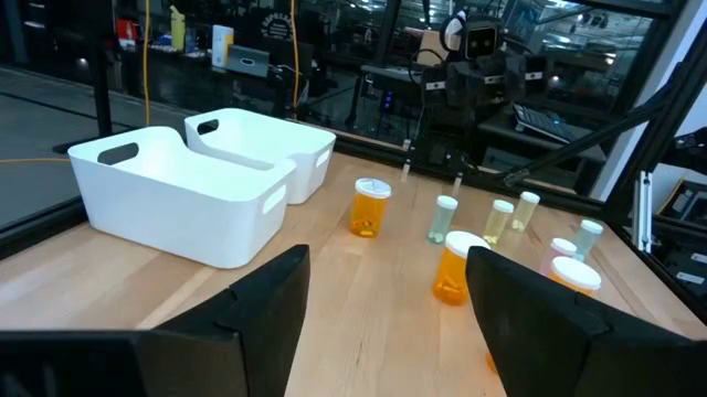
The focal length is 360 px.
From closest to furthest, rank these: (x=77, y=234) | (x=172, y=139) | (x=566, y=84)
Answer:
(x=77, y=234) → (x=172, y=139) → (x=566, y=84)

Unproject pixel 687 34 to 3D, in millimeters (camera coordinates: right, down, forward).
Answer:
(2016, -1020, 2163)

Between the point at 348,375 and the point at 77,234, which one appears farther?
the point at 77,234

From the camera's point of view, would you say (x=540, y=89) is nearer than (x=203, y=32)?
Yes

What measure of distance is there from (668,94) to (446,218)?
0.489 metres

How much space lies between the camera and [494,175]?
73.6cm

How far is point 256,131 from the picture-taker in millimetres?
602

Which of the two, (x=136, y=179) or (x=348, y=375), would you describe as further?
(x=136, y=179)

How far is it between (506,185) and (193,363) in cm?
75.4

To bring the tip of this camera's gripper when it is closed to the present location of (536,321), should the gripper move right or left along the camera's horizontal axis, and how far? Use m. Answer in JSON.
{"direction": "right", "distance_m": 0.025}

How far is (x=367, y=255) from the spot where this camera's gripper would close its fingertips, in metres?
0.322

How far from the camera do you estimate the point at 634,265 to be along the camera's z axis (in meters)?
0.547

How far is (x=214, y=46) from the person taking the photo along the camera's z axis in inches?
79.08

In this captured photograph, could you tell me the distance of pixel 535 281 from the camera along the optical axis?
78mm

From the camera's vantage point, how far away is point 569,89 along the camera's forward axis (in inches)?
103.94

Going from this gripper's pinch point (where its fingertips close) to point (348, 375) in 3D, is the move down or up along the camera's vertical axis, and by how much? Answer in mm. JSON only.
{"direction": "down", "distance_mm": 113}

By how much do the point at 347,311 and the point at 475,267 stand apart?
25.5 cm

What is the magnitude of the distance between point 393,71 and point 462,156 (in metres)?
0.577

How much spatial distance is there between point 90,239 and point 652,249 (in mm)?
815

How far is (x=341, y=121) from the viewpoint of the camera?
2.731m

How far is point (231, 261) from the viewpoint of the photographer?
0.348 meters

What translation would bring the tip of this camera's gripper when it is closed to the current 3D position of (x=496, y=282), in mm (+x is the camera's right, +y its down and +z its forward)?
(23, 0, -24)

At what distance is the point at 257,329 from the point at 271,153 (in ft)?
1.871

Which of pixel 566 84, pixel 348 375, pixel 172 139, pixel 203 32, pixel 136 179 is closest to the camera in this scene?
pixel 348 375

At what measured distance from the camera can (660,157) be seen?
25.11 inches

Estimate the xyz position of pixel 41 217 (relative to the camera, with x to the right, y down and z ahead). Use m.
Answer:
(-0.307, 0.016, 0.345)

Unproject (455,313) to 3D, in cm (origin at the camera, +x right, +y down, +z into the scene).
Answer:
(10.0, 11.4, 36.2)
